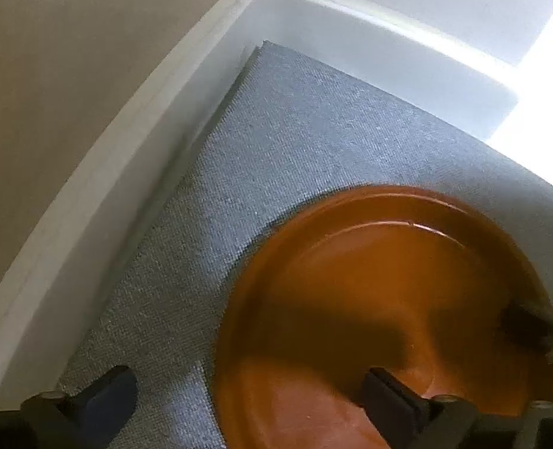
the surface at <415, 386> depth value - 15.4 centimeters
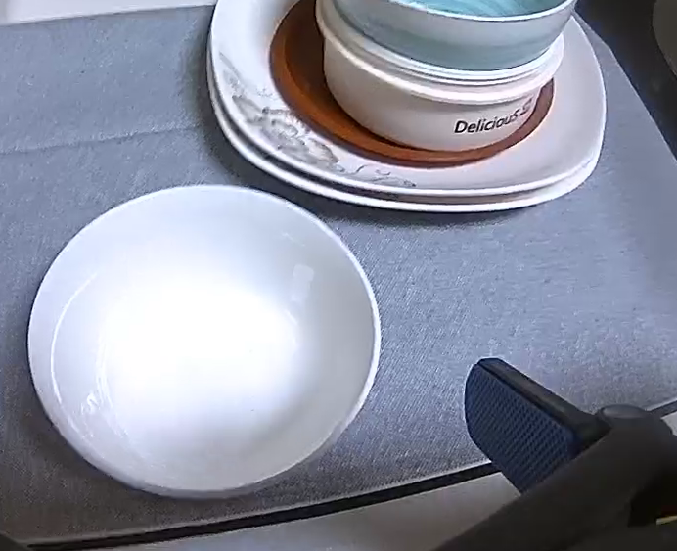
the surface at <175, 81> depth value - 37.2 centimeters
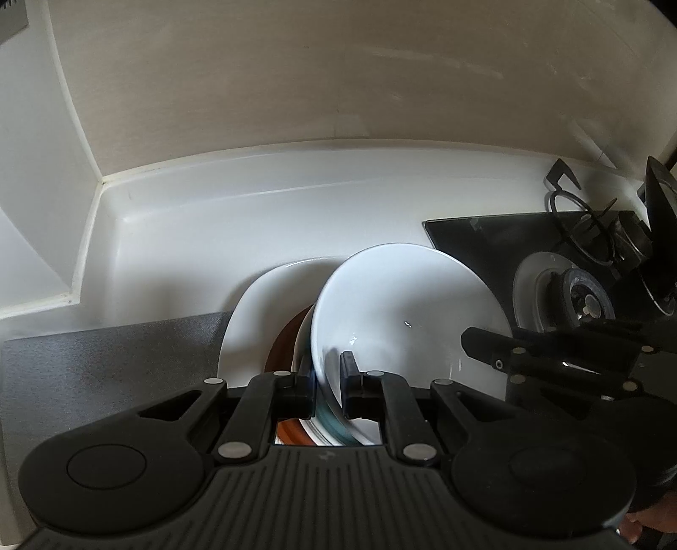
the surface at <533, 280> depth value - 32.9 centimeters
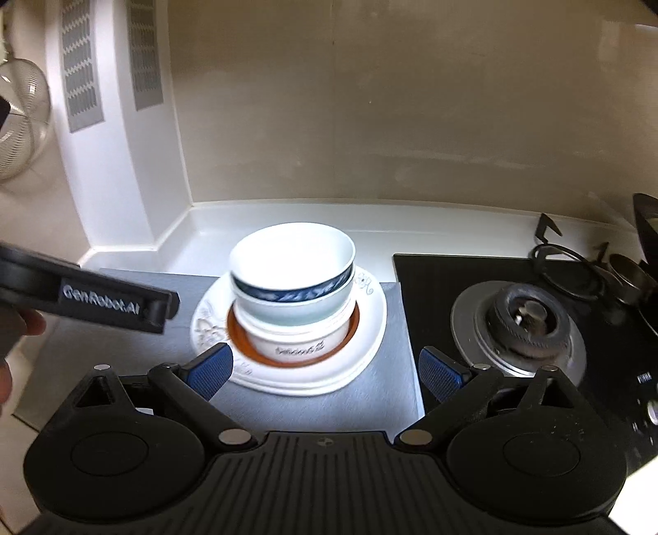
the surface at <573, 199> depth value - 47.8 centimeters
